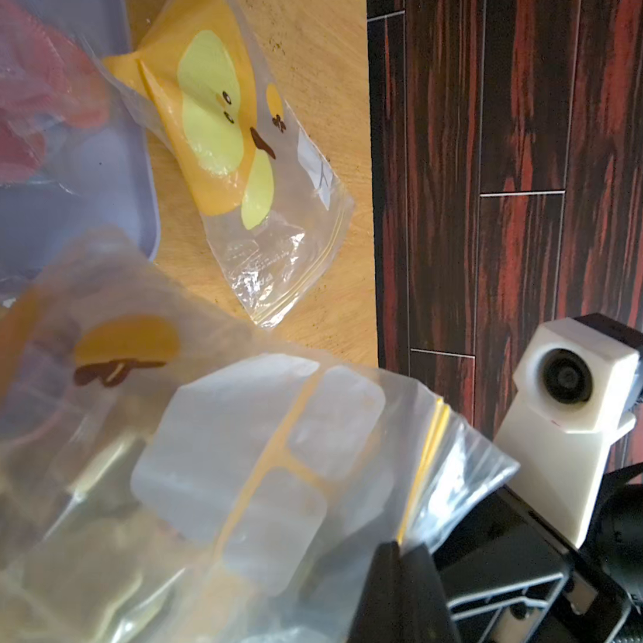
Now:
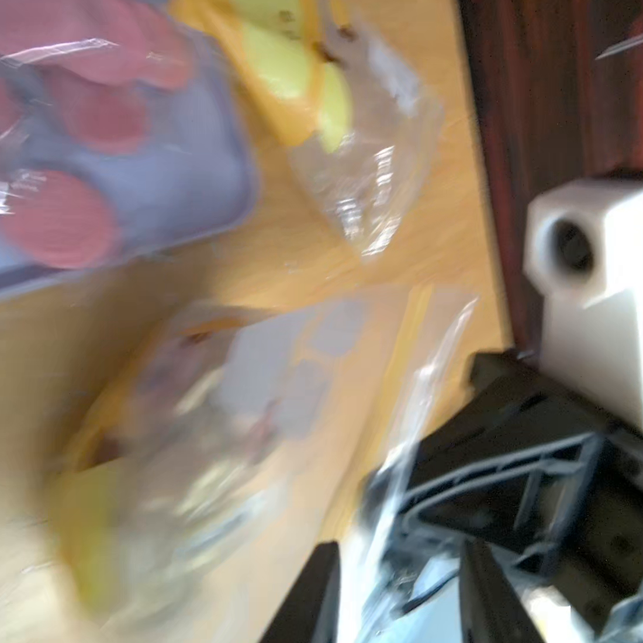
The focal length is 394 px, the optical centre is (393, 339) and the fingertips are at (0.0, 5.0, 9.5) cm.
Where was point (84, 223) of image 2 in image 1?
out of view
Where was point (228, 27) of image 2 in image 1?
[168, 97]
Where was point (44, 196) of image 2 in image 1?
out of view
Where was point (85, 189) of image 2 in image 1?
out of view
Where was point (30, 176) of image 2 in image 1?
out of view
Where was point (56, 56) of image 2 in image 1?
out of view
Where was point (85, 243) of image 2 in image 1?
out of view
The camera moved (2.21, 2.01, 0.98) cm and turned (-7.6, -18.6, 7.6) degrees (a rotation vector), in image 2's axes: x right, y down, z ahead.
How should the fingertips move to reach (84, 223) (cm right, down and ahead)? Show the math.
Same point in image 1: out of view, so can't triangulate
Estimated depth ≈ 19.8 cm
Right of the camera ≈ -15.6 cm
Down from the camera ≈ -5.5 cm
Offset = (right, down, depth) − fingertips = (-15.6, -5.5, 19.8) − (0.0, 5.0, 9.5) = (-15.6, -10.5, 10.3) cm
Between the fingers? no
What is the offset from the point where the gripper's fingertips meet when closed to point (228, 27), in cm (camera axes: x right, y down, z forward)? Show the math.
Same point in image 1: (168, 97)
Lens distortion: small
Without the rotation = (168, 97) rotated by (7.6, 18.6, -7.6) degrees = (274, 81)
Shift in y = 81 − 27 = 54 px
Pixels from centre = 81 − 339 = -258 px
Depth = (focal length × move down − pixels from centre × move ahead) ÷ shift = (394 × 2.01 − (-258) × 0.98) ÷ 54 = (791.94 − (-252.84)) ÷ 54 = 1044.78 ÷ 54 = 19.3 cm
Right of the camera ≈ -8.1 cm
Down from the camera ≈ -14.3 cm
Offset = (right, down, depth) − fingertips = (-8.1, -14.3, 19.3) − (0.0, 5.0, 9.5) = (-8.1, -19.3, 9.8) cm
Between the fingers? no
